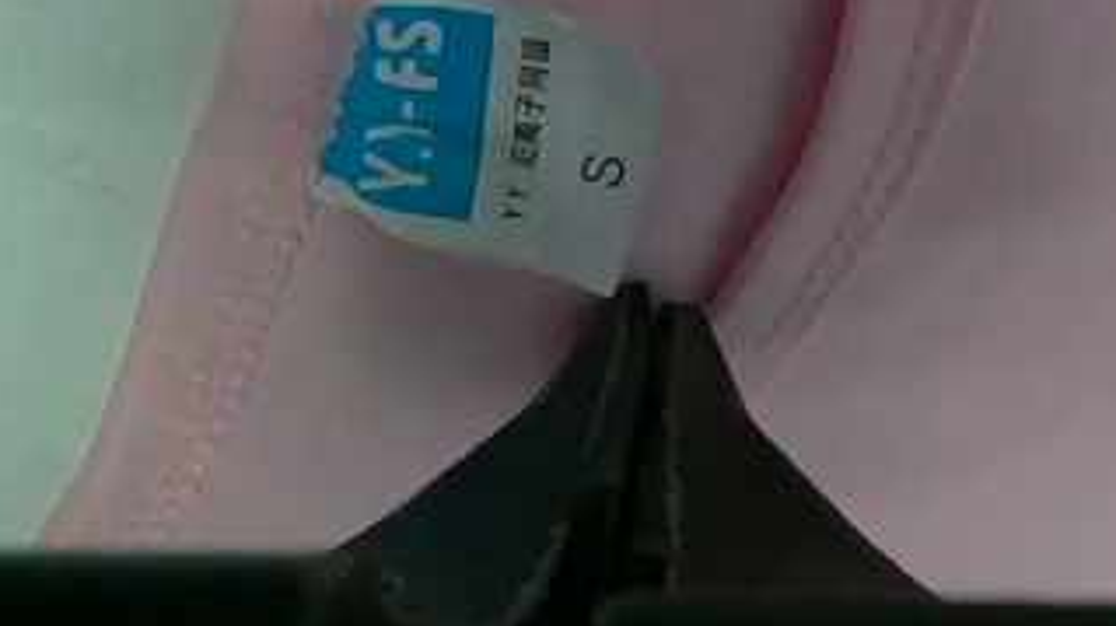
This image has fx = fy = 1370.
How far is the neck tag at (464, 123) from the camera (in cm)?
13.3
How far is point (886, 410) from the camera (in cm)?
16.6
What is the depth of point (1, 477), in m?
0.141
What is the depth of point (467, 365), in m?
0.148
